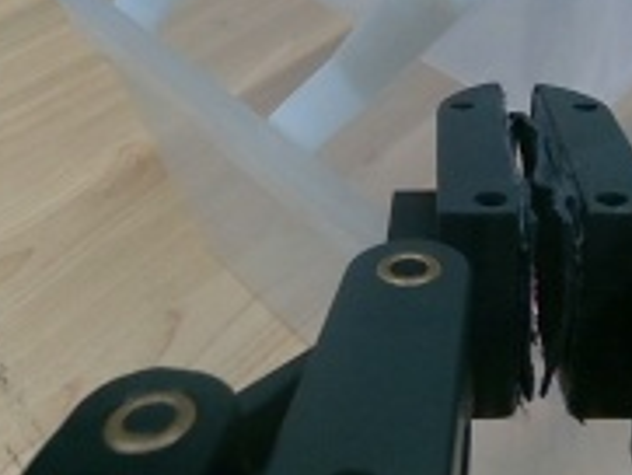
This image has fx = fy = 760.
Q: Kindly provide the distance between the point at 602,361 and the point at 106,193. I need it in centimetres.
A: 22.6 centimetres.
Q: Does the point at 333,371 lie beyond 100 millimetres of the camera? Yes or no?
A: No.
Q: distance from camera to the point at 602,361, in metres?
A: 0.084 metres.
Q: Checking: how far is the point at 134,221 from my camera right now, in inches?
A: 10.7 inches.
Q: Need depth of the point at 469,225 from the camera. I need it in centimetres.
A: 8.3 centimetres.
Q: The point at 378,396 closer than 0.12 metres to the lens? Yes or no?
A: Yes.
